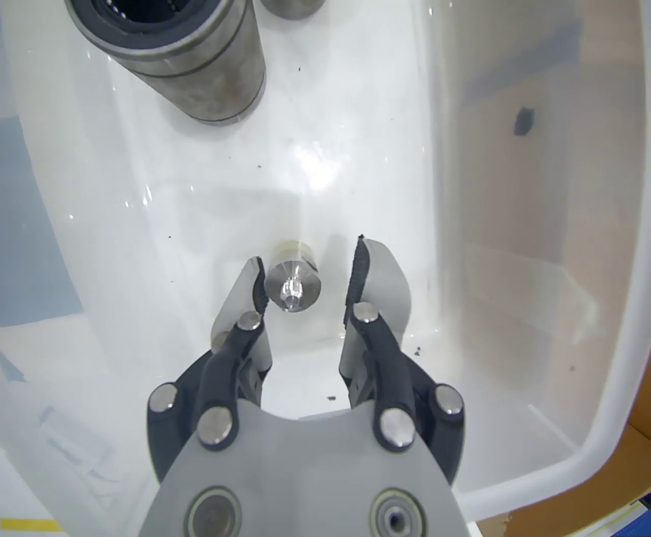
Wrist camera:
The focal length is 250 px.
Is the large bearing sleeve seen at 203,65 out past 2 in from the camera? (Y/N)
Y
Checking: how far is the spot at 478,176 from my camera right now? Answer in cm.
About 11.6 cm.
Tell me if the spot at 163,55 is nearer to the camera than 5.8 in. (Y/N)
Y
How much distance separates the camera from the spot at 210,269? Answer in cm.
Somewhere near 14.8 cm.
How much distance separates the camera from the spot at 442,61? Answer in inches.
Estimated at 4.8 in.
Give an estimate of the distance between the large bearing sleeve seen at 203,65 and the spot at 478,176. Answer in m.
~0.125 m
